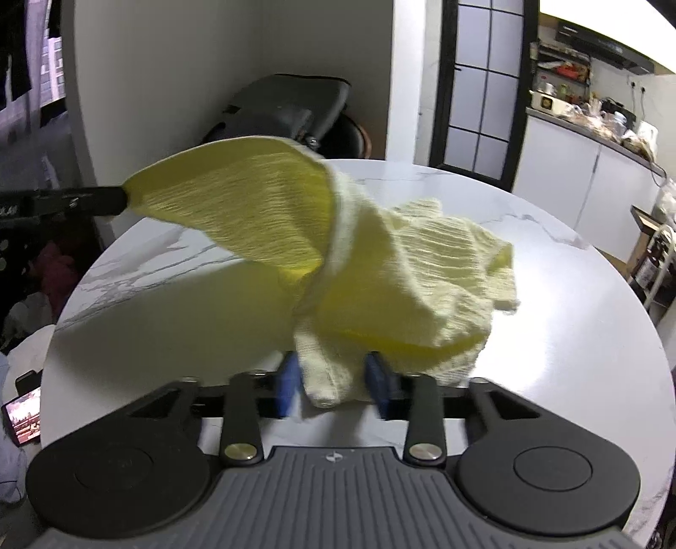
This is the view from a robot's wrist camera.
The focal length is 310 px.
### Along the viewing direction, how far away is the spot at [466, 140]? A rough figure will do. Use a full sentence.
In camera coordinates, the spot at [466, 140] has a depth of 2116 mm.

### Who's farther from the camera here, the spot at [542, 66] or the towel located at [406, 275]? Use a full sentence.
Between the towel located at [406, 275] and the spot at [542, 66], the one that lies farther from the camera is the spot at [542, 66].

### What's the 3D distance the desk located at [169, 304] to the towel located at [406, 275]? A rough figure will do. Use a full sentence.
distance from the desk located at [169, 304] to the towel located at [406, 275] is roughly 165 mm

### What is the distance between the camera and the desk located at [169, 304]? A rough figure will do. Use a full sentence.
The depth of the desk located at [169, 304] is 203 mm.

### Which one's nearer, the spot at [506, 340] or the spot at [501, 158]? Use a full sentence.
Of the two, the spot at [506, 340] and the spot at [501, 158], the one nearest the camera is the spot at [506, 340].

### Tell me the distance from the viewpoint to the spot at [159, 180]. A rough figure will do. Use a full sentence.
The distance between the lens and the spot at [159, 180] is 153 mm.

